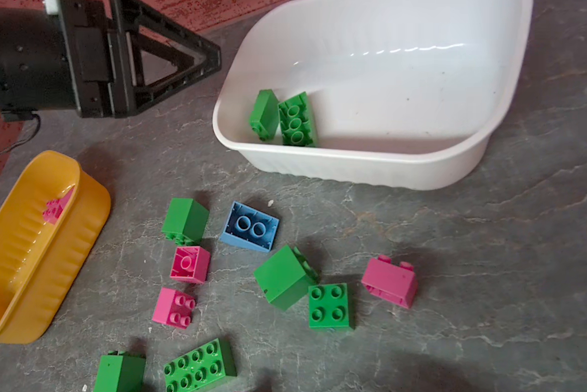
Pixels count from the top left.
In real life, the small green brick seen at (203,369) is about 7 cm long.
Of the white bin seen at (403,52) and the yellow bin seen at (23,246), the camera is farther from the yellow bin.
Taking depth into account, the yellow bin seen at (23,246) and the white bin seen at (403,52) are 57 cm apart.
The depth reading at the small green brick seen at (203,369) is 30 cm.
